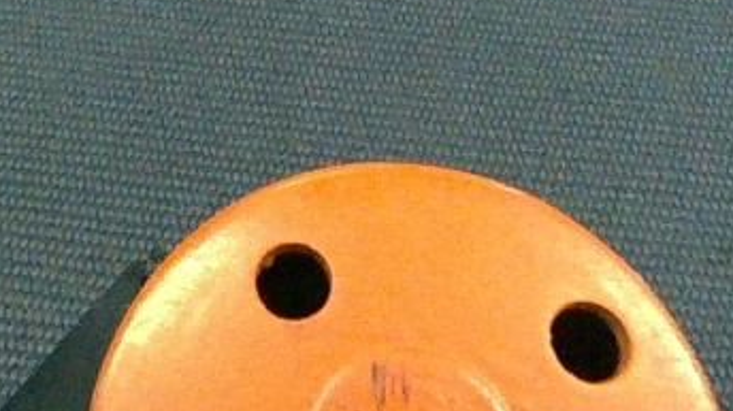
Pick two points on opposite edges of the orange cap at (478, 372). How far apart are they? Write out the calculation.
Real size ≈ 4.8 cm
Edges: (103, 372), (702, 372)
Size in pixels = 702 − 103 = 599 px
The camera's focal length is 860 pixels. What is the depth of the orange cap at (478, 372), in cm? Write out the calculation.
Depth = focal length × real size / size in pixels = 860 × 4.8 / 599 = 6.9 cm
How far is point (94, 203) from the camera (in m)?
0.152
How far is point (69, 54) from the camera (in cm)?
16.9
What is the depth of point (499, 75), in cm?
16.8
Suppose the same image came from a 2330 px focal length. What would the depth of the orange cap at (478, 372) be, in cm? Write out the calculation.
Depth = focal length × real size / size in pixels = 2330 × 4.8 / 599 = 18.7 cm
